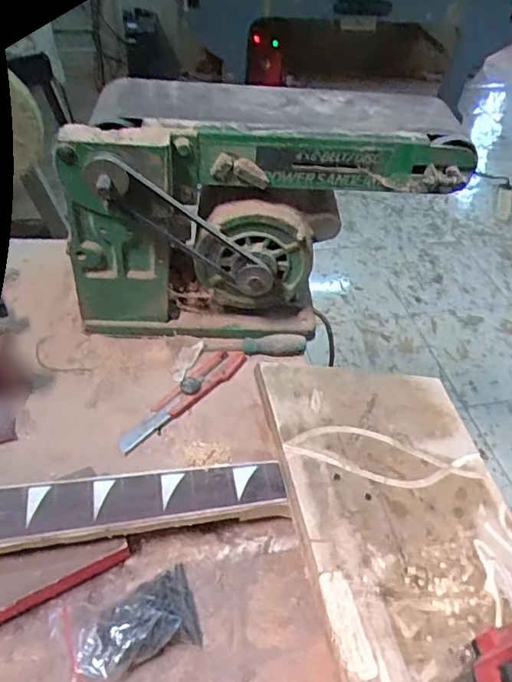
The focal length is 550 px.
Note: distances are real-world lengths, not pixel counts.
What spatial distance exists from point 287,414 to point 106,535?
0.677 ft

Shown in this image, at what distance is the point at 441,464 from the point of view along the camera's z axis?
1.967 ft

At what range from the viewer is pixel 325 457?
1.780 feet

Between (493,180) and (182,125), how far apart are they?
89.82 inches

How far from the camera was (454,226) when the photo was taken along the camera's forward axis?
2.218 meters

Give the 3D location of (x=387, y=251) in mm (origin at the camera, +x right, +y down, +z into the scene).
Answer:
(491, -334, 2040)

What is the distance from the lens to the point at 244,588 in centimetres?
49.4

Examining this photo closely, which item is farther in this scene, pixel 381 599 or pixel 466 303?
pixel 466 303

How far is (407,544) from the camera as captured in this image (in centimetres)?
51.0

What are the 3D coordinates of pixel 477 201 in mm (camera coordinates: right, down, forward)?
(949, -595, 2335)

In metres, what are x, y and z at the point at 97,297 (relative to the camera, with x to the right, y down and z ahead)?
(-0.191, -0.052, 0.660)

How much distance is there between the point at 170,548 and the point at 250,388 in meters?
0.214

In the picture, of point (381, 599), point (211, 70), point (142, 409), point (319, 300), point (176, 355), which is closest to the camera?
point (381, 599)

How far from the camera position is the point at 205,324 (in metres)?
0.698

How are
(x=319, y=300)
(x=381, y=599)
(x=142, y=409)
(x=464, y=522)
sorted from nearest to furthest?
(x=381, y=599) → (x=464, y=522) → (x=142, y=409) → (x=319, y=300)

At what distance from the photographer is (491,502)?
0.591 metres

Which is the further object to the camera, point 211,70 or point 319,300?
point 211,70

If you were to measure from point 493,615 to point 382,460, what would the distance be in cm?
16.9

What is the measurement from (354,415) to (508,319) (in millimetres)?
1433

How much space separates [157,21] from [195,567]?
2.568m

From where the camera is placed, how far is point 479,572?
52.0 cm

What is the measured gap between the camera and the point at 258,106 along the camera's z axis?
1.890ft

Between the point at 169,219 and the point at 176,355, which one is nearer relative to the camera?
the point at 169,219
